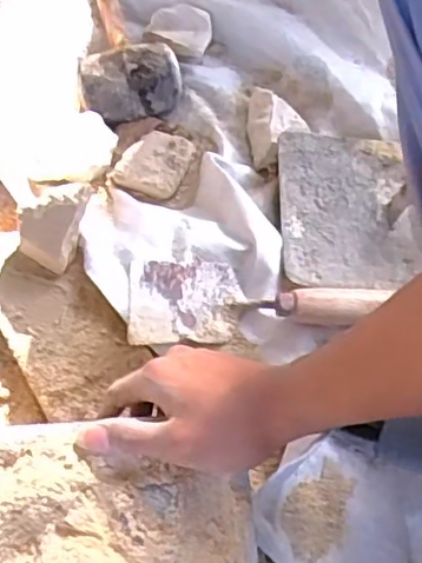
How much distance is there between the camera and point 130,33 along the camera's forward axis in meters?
0.738

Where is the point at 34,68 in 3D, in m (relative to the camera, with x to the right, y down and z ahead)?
(-0.179, -0.216, 0.685)

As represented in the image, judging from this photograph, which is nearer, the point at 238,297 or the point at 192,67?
the point at 238,297

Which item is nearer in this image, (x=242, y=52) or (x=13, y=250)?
(x=13, y=250)

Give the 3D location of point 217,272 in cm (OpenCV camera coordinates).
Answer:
(0.6, -0.8, 60.7)

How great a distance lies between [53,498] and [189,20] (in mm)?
514

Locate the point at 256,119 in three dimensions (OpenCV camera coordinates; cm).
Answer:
(4.6, -16.7, 70.1)

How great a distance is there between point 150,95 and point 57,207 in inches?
6.84

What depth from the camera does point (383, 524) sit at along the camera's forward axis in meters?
0.555

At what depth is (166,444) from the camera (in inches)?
16.51

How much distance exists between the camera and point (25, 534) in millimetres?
421

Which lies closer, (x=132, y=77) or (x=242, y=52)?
(x=132, y=77)

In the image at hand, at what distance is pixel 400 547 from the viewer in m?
0.546

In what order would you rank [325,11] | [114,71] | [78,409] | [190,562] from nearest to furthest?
[190,562] → [78,409] → [114,71] → [325,11]

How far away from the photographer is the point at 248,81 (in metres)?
0.728

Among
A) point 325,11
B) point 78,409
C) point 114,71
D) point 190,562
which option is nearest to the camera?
point 190,562

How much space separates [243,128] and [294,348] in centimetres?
24.4

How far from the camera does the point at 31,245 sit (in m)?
0.584

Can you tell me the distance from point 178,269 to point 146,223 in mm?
76

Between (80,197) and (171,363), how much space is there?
0.609 feet

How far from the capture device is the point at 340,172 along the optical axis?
0.674m

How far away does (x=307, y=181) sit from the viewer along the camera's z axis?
66.2cm

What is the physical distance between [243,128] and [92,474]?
410 millimetres
